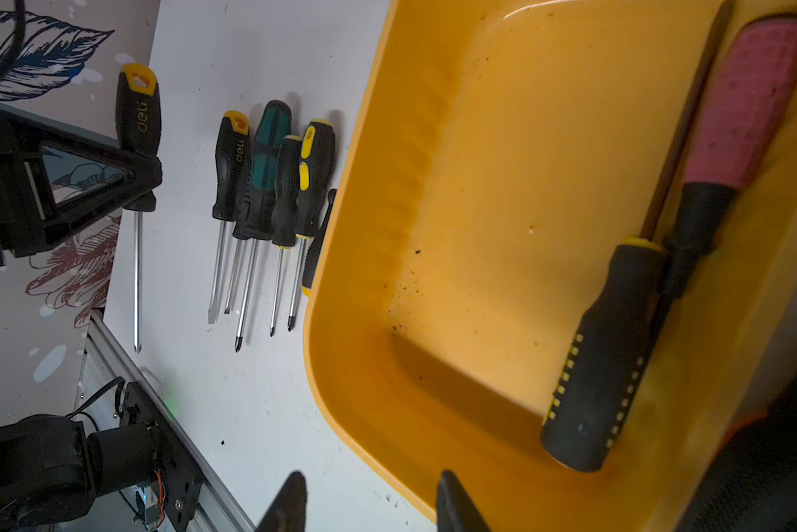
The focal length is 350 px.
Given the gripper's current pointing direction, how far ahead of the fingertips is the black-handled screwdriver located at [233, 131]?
approximately 10.9 inches
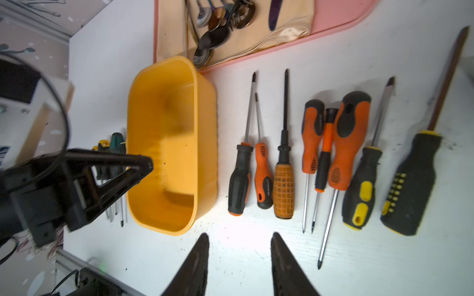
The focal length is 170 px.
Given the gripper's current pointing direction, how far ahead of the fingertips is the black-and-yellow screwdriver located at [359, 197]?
approximately 2.8 inches
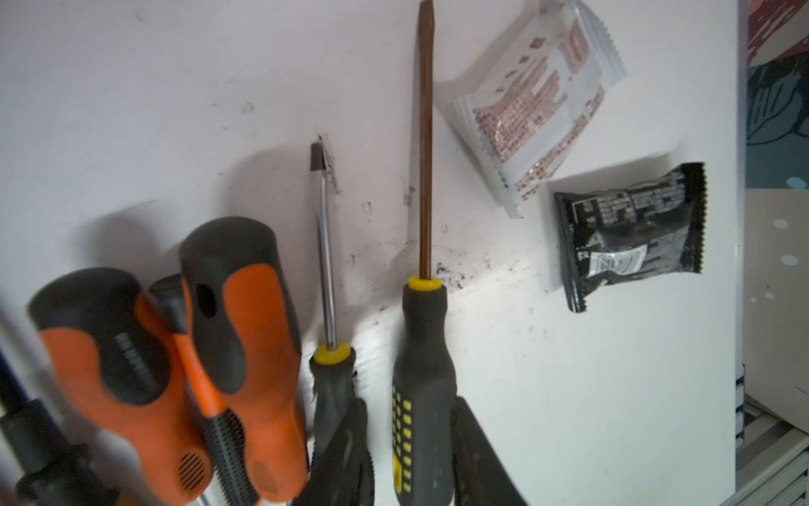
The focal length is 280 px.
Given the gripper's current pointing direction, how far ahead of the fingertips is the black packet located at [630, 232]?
approximately 2.2 inches
